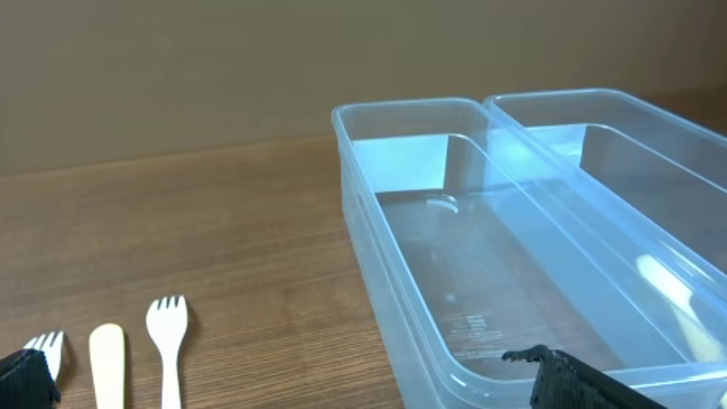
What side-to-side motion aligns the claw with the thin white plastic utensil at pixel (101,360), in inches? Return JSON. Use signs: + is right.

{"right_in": -4.9}

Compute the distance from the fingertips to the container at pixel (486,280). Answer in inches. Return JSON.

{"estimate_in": 12.8}

